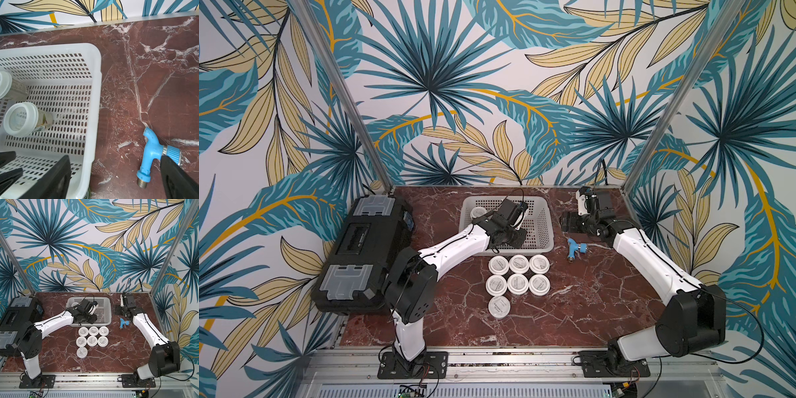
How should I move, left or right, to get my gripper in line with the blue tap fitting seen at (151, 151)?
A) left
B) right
B

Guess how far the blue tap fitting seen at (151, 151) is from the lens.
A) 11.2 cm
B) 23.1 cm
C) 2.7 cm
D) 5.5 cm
B

